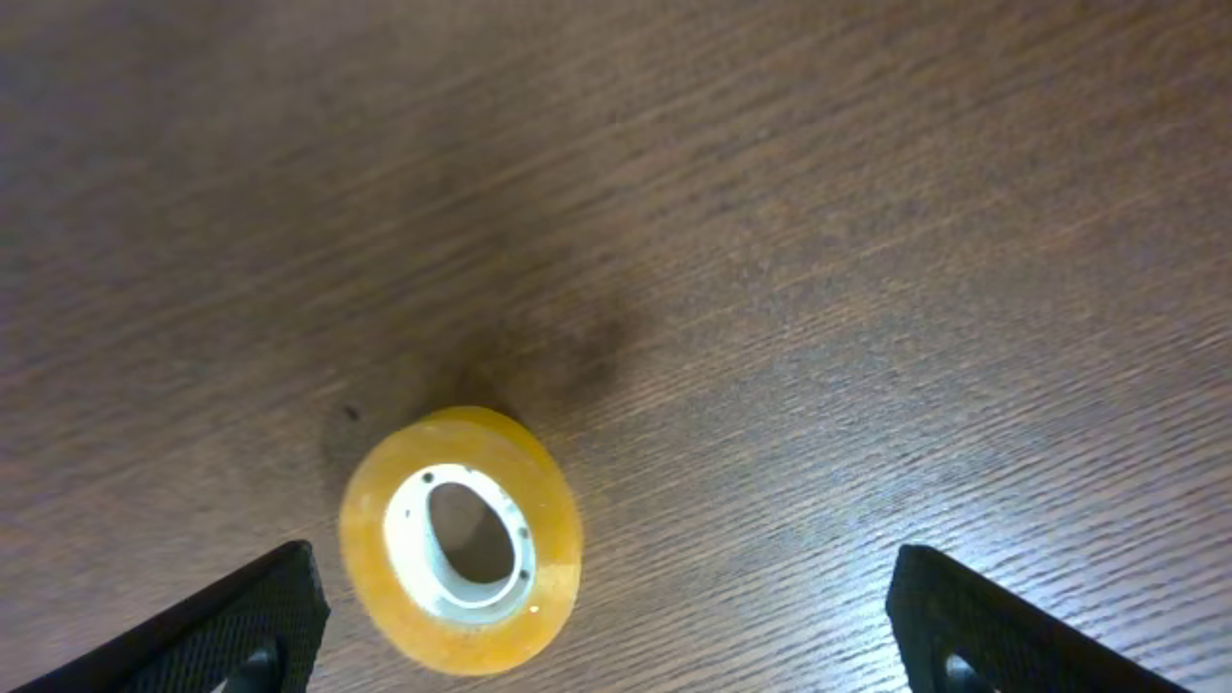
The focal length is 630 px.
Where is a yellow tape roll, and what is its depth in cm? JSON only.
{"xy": [468, 626], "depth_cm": 14.0}
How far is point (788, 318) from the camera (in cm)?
15.5
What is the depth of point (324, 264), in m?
0.154
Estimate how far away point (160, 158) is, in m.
0.154
